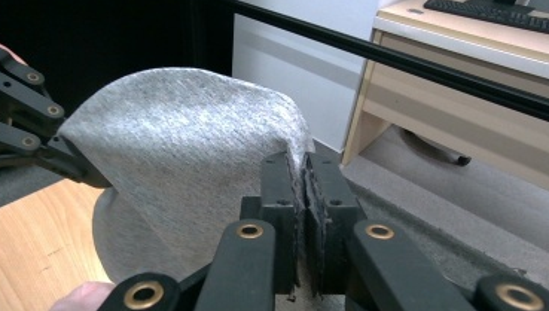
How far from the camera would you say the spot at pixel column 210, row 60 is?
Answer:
approximately 152.5 cm
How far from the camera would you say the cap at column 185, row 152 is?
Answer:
approximately 15.1 cm
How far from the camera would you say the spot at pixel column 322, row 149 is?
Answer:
approximately 162.8 cm
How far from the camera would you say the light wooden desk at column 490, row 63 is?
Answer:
approximately 101.1 cm
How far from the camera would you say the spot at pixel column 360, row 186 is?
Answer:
approximately 149.9 cm
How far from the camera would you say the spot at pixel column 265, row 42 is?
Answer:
approximately 156.5 cm
